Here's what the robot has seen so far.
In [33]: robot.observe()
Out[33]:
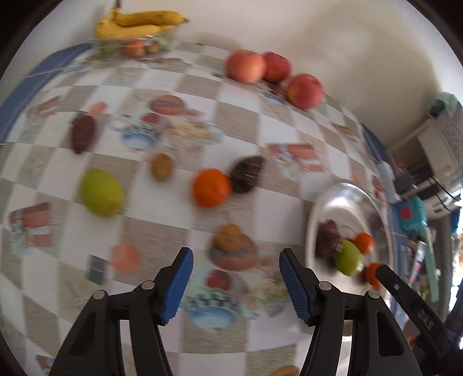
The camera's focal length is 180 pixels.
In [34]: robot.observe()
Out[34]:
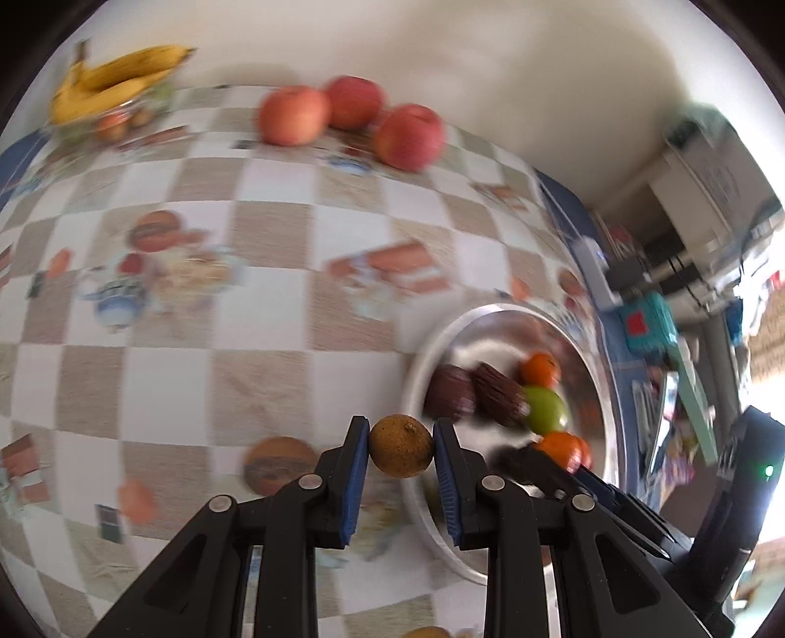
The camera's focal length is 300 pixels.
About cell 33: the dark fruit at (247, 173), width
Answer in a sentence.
It's about 31 mm across.
